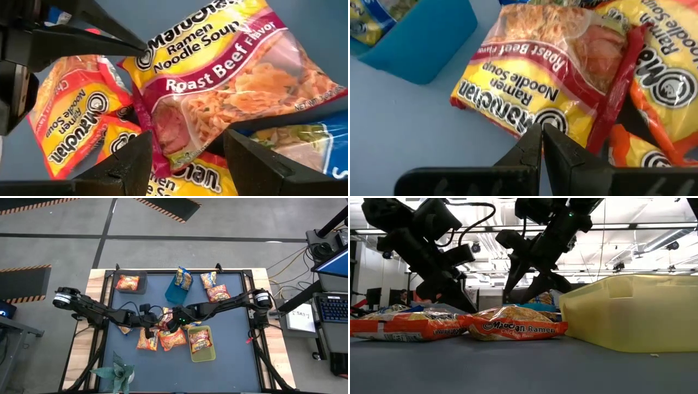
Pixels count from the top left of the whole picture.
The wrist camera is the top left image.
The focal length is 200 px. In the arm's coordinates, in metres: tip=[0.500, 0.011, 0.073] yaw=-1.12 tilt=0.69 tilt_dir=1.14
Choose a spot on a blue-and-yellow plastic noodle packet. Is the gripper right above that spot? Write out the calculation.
Blue-and-yellow plastic noodle packet: at (308, 141)
Going straight down, the gripper lands at: (203, 140)
Error right in the picture ~ 0.057 m
Error up in the picture ~ 0.000 m
Picture right, in the arm's axes = (cos(yaw), sin(yaw)) = (cos(-1.12), sin(-1.12)) = (0.436, -0.900)
Picture up, in the arm's axes = (-sin(yaw), cos(yaw)) = (0.900, 0.436)
Move = error right * picture right + error up * picture up = 0.057 * (0.436, -0.900) + 0.000 * (0.900, 0.436) = (0.025, -0.051) m
New position = tip + move = (0.500, 0.011) + (0.025, -0.051) = (0.525, -0.040) m
Length of the move = sqrt(0.025**2 + (-0.051)**2) = 0.057 m
Lined up (within 0.02 m)? 0.057 >= 0.02, so no
